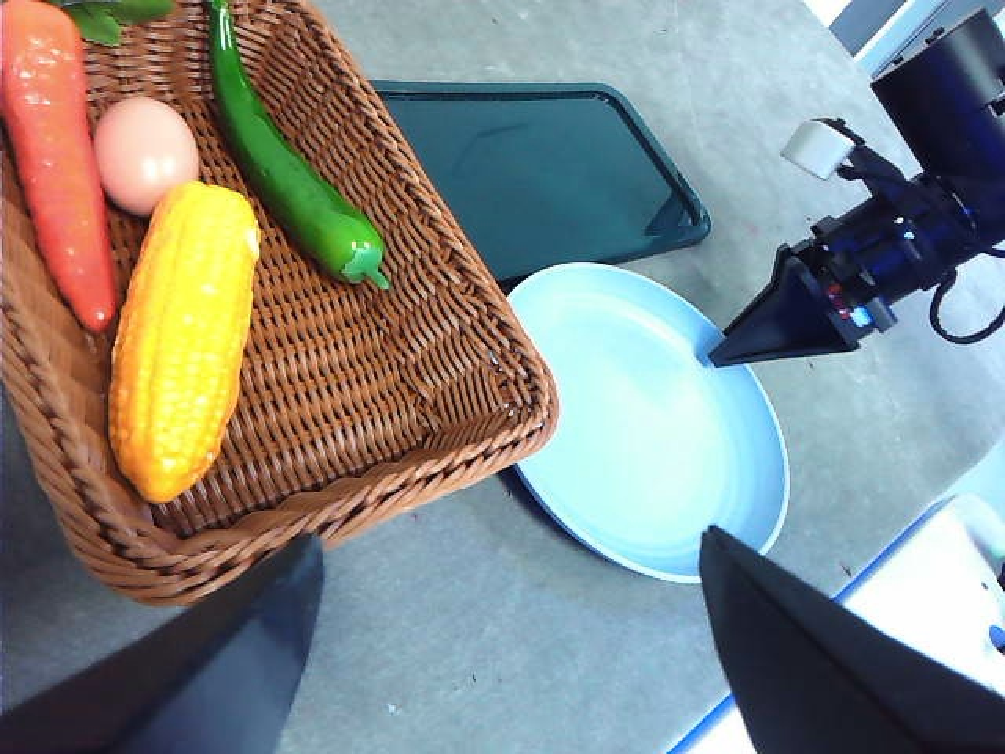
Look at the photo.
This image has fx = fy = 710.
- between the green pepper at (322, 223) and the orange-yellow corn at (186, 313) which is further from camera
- The green pepper.
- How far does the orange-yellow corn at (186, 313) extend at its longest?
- ~13.1 cm.
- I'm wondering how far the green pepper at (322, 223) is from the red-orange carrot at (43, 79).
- ~12.1 cm.
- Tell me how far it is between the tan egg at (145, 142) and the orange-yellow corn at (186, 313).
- ~9.2 cm.
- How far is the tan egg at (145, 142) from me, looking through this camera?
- ~30.8 cm.
